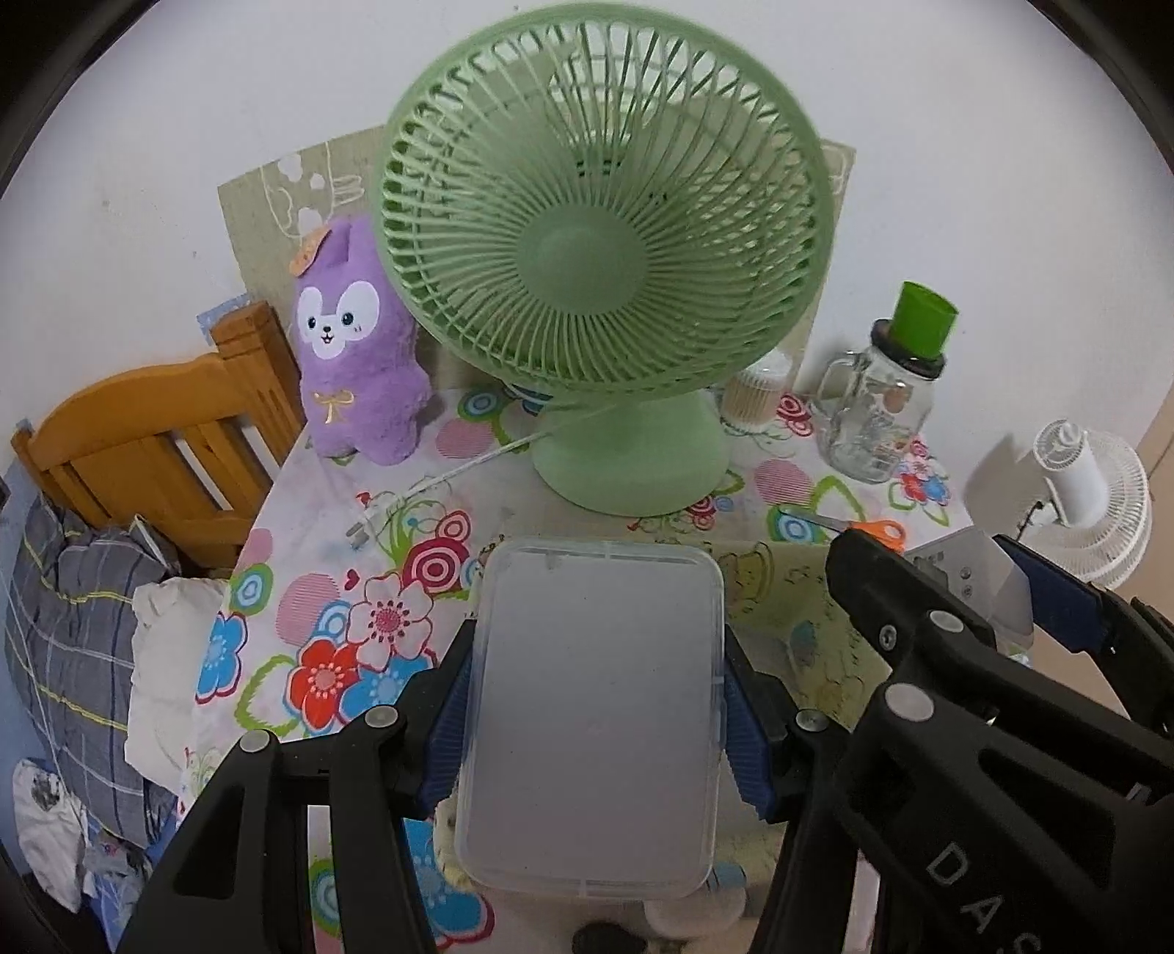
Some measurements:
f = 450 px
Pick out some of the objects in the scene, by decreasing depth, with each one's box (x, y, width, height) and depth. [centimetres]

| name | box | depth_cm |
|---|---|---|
| cotton swab container | [721, 349, 71, 84] | 38.6 |
| glass mason jar mug | [814, 347, 119, 137] | 33.9 |
| purple plush toy | [296, 216, 135, 249] | 33.0 |
| green electric fan | [375, 4, 458, 512] | 14.1 |

